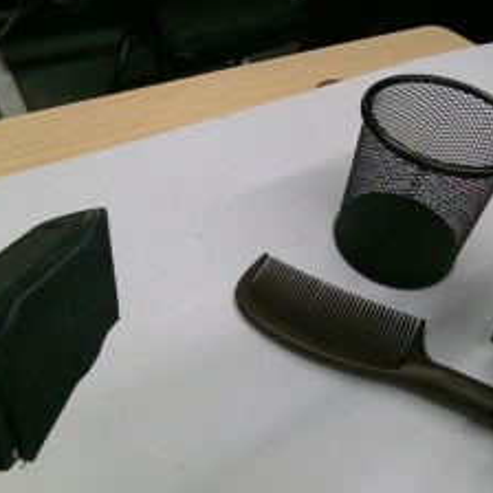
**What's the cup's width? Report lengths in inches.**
Edge to edge, the cup spans 3 inches.

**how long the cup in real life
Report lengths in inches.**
A ruler laid along the cup would read about 5 inches.

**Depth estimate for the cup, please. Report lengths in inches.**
The distance between the lens and the cup is 12 inches.

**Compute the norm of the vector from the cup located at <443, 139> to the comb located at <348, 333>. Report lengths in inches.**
The real-world distance between the cup located at <443, 139> and the comb located at <348, 333> is approximately 5 inches.

